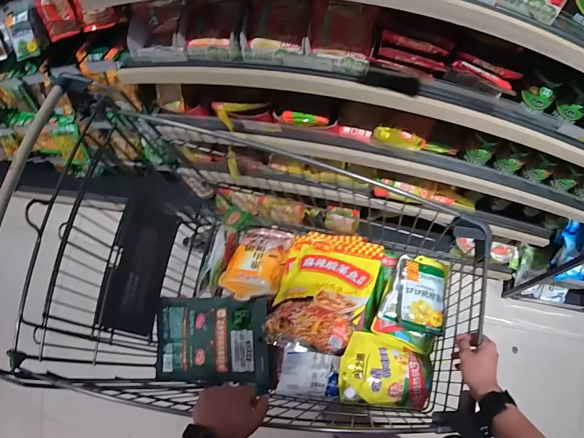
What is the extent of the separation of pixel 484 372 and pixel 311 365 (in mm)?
384

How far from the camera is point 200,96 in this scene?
82.4 cm

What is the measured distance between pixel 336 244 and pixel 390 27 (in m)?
0.467

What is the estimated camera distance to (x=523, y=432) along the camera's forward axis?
31.6 cm

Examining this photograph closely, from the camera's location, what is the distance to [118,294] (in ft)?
2.089

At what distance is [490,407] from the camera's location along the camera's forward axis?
1.283 ft

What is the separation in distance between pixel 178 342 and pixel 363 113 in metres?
0.616

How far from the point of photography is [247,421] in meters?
0.426

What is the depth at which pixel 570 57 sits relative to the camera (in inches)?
15.21

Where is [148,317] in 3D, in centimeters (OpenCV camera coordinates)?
(-30.5, 18.5, 70.1)

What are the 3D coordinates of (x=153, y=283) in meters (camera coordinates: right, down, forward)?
(-0.296, 0.120, 0.727)

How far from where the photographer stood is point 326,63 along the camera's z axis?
0.623 m

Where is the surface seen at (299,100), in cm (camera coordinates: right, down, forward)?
(0.6, -25.8, 77.8)

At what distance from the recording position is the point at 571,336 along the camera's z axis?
1.040 metres

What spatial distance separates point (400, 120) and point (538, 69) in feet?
1.035

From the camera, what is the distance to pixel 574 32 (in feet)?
1.264
